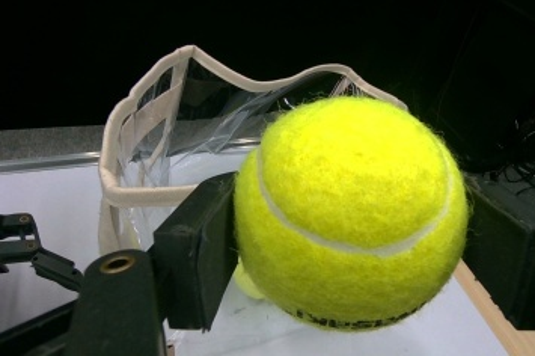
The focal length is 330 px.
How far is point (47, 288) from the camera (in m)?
0.30
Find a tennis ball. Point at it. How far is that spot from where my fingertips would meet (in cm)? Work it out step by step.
Where the fingertips would meet: pixel (344, 199), depth ≈ 11.2 cm
Tennis ball: pixel (348, 198), depth ≈ 5.6 cm
Ahead = object depth − fingertip depth = 5.6 − 11.2 = -5.6 cm
Right of the fingertips ≈ -0.4 cm
Down from the fingertips ≈ -0.4 cm
Total distance = √(ahead² + right² + down²) = √((-5.6)² + (-0.4)² + (-0.4)²) = 5.6 cm
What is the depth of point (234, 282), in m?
0.34
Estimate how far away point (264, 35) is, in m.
1.18
